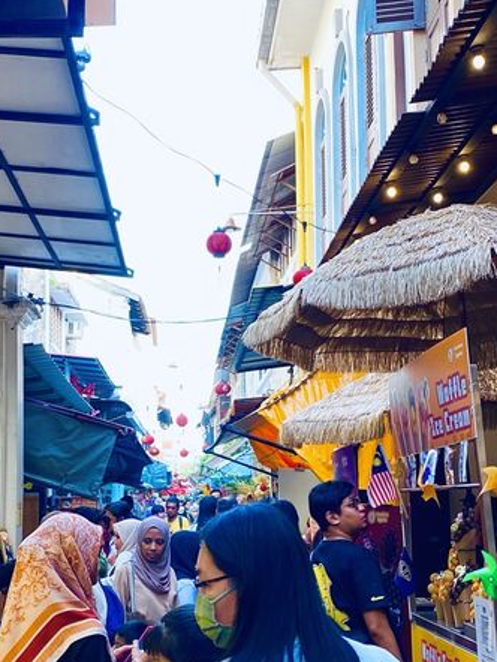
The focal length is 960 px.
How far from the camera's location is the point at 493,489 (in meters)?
5.04

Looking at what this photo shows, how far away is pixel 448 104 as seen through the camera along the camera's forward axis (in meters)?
6.28

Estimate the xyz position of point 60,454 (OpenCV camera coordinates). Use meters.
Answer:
(-2.87, 1.89, 14.39)

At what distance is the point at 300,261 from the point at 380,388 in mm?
9892

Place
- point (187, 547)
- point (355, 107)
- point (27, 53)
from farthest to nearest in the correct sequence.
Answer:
point (355, 107) → point (187, 547) → point (27, 53)

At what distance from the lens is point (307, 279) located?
6.04 metres

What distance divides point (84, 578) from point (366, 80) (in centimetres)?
1056

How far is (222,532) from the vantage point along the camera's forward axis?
2.19m

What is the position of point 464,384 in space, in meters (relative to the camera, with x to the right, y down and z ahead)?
(1.14, 0.29, 5.15)

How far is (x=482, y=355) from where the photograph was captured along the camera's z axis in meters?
7.83

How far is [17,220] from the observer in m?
10.8

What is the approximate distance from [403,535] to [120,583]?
2690 millimetres

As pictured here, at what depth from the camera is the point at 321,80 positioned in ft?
57.1

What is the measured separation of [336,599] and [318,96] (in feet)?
44.1

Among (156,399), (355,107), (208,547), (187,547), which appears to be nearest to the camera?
(208,547)

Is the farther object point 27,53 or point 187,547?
point 187,547

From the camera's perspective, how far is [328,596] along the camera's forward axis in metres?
5.69

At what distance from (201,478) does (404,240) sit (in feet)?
127

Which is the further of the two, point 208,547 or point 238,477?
point 238,477

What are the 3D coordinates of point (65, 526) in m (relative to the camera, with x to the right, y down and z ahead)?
(-0.83, 0.88, 4.23)

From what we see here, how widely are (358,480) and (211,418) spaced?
4197 centimetres

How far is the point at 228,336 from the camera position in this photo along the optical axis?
87.6ft
